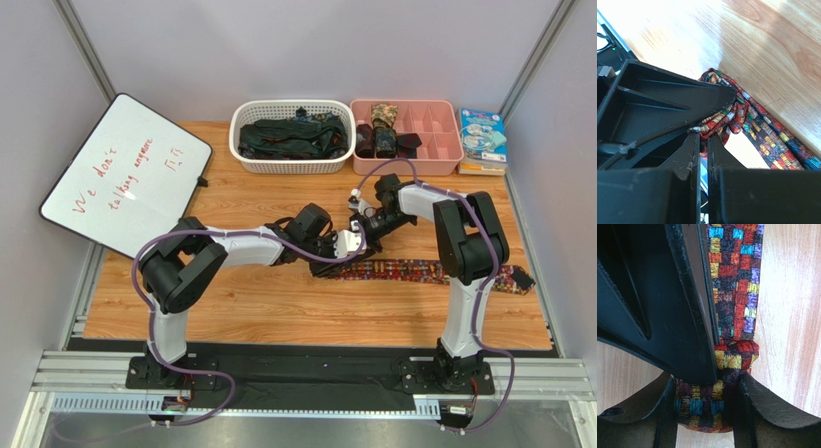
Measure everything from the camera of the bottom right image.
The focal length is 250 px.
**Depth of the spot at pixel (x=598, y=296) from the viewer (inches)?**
Approximately 3.1 inches.

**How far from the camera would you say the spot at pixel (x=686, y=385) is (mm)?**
Approximately 116 millimetres.

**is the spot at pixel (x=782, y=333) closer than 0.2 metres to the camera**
Yes.

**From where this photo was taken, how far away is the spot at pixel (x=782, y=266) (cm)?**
Approximately 15.2 centimetres.

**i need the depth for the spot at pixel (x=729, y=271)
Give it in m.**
Approximately 0.126 metres.

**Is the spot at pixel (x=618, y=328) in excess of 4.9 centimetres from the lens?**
Yes.

